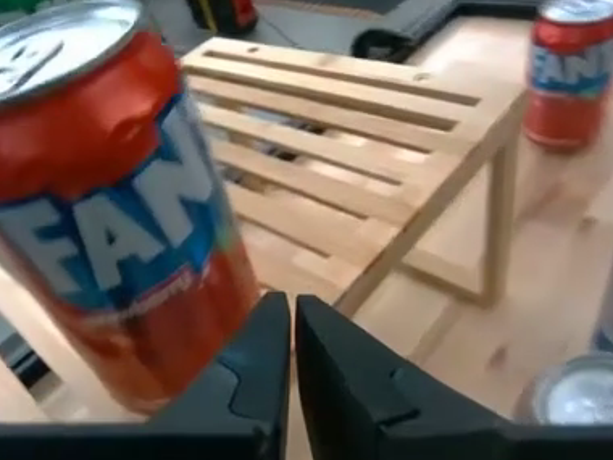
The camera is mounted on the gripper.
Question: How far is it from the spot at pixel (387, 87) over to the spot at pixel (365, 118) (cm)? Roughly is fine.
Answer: 4 cm.

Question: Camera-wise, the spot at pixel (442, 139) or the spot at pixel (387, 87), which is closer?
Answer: The spot at pixel (442, 139).

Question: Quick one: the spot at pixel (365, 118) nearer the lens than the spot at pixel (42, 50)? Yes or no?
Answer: No.

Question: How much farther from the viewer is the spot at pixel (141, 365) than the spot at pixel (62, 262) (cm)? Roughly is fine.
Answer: 3 cm.

